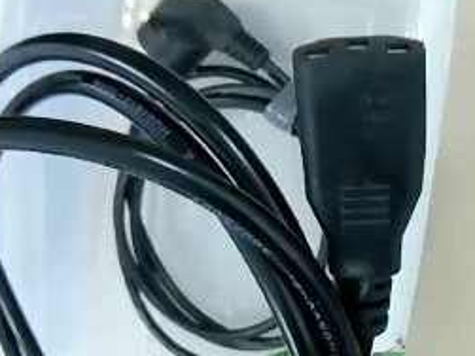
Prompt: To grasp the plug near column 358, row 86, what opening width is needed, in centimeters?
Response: I'd put it at 2.0 centimeters.

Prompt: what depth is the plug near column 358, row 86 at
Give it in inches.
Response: It's roughly 4.5 inches from the lens.

